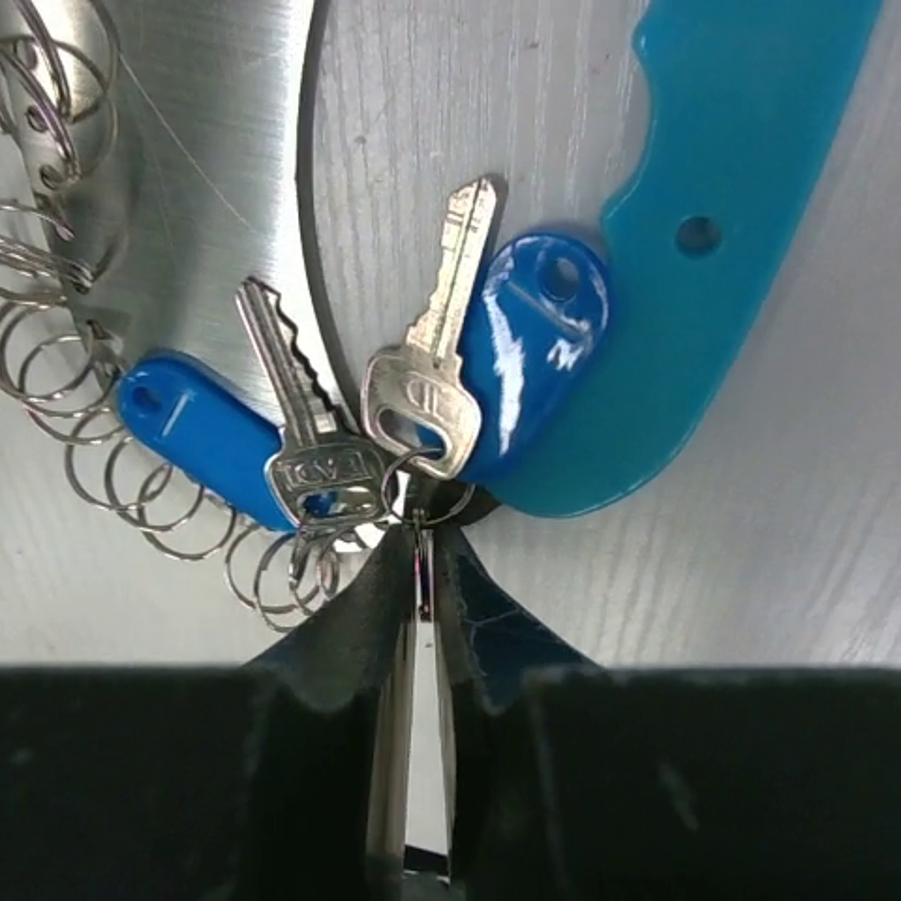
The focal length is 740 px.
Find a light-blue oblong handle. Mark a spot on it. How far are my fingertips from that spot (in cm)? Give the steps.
Where the fingertips would meet: pixel (424, 536), depth: about 14.9 cm
Light-blue oblong handle: pixel (753, 76), depth: about 9.1 cm
Forward = object depth - fingertip depth = 9.1 - 14.9 = -5.8 cm
Right of the fingertips: about 4.2 cm
Down from the fingertips: about -6.4 cm
Distance = sqrt(forward^2 + right^2 + down^2) = sqrt((-5.8)^2 + 4.2^2 + (-6.4)^2) = 9.6 cm
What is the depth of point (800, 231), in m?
0.102
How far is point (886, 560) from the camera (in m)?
0.129
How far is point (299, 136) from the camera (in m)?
0.112
